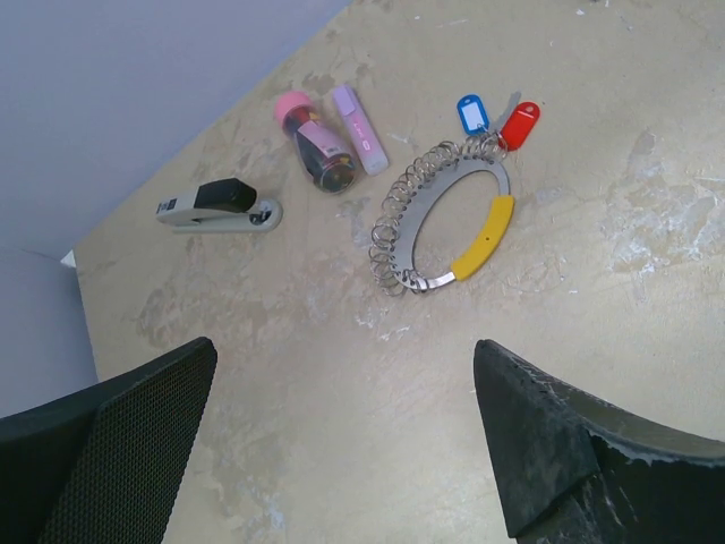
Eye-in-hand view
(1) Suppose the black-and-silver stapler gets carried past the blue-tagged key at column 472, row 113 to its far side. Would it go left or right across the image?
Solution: Right.
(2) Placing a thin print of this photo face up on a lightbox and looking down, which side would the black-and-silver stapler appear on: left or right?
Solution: Left.
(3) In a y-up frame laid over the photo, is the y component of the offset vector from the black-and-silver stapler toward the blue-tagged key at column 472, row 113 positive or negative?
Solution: Positive.
